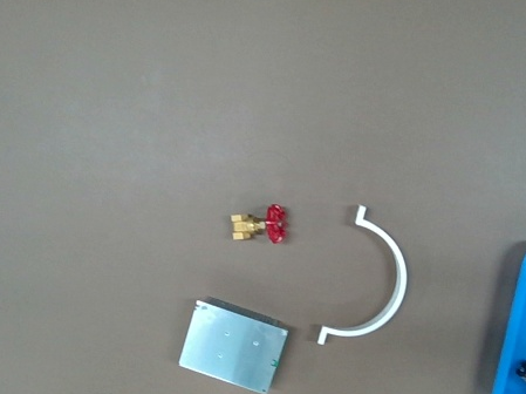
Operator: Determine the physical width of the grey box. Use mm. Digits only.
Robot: 132
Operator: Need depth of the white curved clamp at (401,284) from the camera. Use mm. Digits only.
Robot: 608
